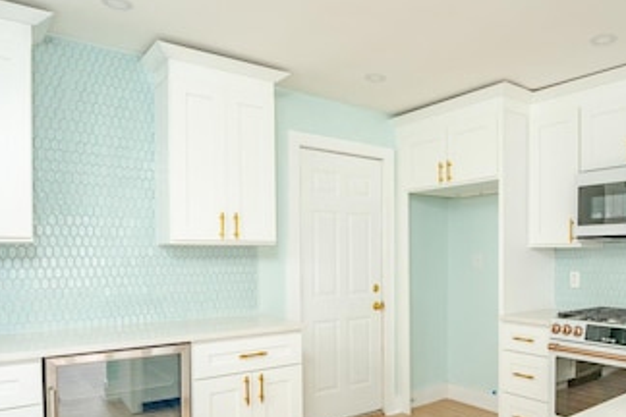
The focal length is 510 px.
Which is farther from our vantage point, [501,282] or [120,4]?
[501,282]

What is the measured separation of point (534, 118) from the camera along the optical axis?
360 cm

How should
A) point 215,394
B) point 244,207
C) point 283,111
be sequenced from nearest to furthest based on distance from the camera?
point 215,394, point 244,207, point 283,111

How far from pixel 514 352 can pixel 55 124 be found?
309cm

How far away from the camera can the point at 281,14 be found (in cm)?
278

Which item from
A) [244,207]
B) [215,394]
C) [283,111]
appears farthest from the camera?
[283,111]

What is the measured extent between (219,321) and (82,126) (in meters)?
1.35

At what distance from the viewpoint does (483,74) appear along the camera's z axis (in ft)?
11.0

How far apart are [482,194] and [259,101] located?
6.73ft

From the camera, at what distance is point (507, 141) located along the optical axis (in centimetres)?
347

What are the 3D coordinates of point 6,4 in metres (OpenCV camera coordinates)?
(-1.36, -0.91, 2.77)

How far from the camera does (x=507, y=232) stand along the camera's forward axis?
3.42 m

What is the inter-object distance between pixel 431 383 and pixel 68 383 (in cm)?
301

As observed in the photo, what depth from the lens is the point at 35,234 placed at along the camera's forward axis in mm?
3043

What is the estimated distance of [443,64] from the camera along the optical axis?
326cm

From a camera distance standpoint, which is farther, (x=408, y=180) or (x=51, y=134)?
(x=408, y=180)

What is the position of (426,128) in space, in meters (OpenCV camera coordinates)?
(0.93, -0.62, 4.08)

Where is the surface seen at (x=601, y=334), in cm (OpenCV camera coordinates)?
(170, 74, 269)

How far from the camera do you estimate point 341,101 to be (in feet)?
13.5

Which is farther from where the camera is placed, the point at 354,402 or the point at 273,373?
the point at 354,402

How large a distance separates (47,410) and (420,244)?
2.98 m

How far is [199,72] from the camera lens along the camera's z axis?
325cm

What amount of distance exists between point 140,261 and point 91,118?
854 mm
